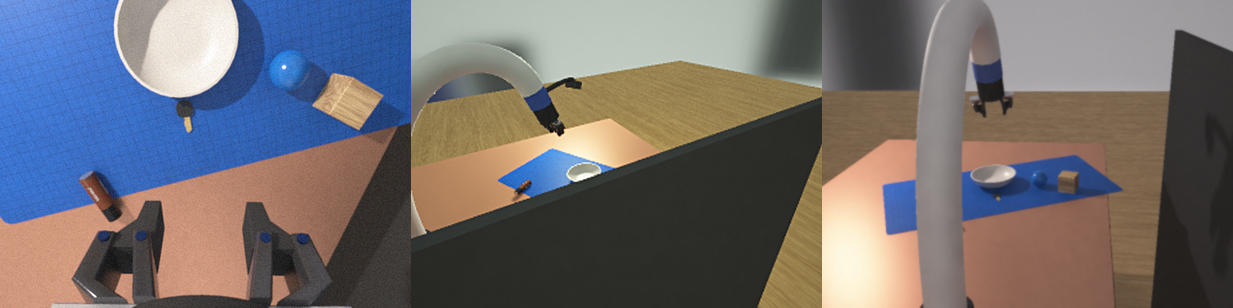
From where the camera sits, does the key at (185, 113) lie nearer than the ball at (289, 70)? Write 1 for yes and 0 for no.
0
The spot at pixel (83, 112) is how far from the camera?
330 mm
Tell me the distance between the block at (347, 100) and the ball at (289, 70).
76 mm
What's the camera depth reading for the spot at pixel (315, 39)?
320 mm
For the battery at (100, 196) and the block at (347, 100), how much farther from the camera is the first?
47 mm
